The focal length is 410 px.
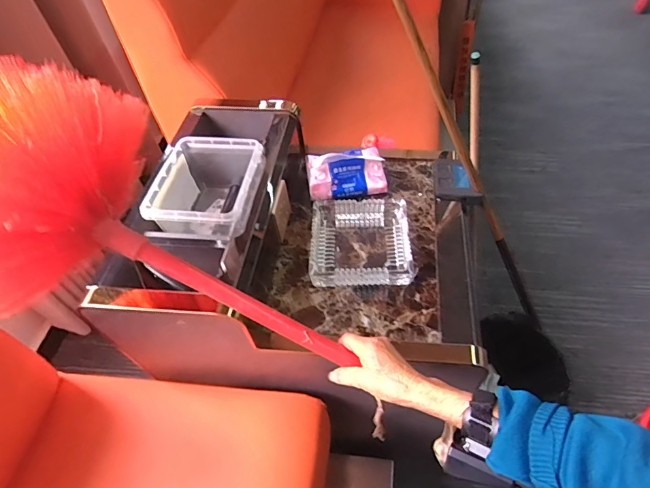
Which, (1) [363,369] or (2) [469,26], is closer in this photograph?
(1) [363,369]

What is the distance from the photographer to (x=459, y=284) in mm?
666

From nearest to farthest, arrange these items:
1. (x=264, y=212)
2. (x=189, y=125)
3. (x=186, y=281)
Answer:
(x=186, y=281)
(x=264, y=212)
(x=189, y=125)

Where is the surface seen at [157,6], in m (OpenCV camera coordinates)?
(-0.294, -0.421, 0.751)

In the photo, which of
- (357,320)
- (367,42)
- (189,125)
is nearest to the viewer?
(357,320)

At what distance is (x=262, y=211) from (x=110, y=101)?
0.338 meters

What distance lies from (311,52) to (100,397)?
3.955ft

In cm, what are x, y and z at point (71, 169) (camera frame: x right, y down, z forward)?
(-21.3, -6.3, 36.6)

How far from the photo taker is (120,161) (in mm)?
444

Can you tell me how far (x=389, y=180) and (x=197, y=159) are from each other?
379 mm

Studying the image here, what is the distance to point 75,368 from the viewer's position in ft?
4.914

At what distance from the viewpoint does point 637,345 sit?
4.436 feet

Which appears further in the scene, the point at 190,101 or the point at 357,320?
the point at 190,101

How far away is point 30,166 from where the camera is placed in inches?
13.19

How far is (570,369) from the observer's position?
1.321 meters

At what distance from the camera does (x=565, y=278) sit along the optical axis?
4.837 ft

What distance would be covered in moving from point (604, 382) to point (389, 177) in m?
1.106

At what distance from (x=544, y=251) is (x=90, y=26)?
5.711ft

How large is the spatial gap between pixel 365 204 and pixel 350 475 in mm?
752

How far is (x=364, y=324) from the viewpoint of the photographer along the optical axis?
64.5cm

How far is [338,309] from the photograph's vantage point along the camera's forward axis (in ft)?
2.191

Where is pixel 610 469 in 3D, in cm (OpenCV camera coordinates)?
(24.4, 19.2, 32.5)

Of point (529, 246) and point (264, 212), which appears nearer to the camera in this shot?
point (264, 212)
